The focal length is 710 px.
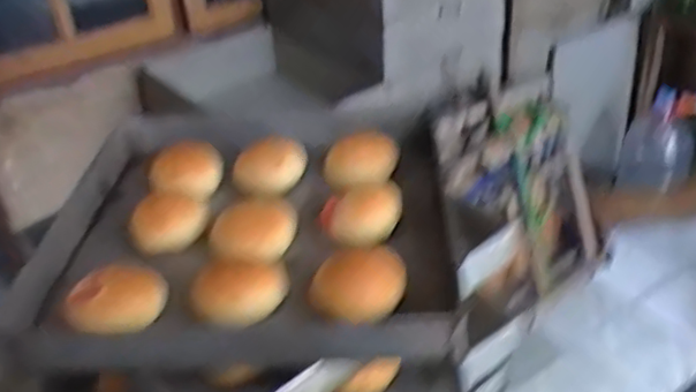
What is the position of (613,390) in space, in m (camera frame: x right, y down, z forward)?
(0.779, 0.569, 2.082)

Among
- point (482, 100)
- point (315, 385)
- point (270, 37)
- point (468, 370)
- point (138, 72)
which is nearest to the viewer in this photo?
point (315, 385)

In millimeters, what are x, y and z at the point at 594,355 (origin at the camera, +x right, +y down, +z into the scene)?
(762, 494, 2200)

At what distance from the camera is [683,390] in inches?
82.36

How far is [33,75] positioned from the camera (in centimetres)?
246.3

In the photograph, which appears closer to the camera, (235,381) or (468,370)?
(235,381)

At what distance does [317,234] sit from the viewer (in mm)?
836

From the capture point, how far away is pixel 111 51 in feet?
8.309

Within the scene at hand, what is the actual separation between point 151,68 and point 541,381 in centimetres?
169.7

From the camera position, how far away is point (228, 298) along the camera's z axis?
0.720 meters

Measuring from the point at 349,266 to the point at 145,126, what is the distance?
466 millimetres

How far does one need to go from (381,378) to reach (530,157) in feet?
5.436

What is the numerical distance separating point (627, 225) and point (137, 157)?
2.199 metres

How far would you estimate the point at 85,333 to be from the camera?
72.2 cm

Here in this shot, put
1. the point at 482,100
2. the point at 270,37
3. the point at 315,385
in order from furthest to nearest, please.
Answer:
the point at 270,37 → the point at 482,100 → the point at 315,385

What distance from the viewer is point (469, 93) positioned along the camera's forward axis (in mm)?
2301

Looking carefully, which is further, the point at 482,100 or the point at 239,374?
the point at 482,100

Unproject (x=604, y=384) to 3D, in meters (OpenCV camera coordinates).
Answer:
(0.761, 0.559, 2.109)

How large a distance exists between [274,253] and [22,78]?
1.980 meters

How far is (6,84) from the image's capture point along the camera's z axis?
2.458m

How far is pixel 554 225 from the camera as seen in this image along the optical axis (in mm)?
2659

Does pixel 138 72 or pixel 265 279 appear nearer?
pixel 265 279

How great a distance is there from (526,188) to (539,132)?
19.3cm
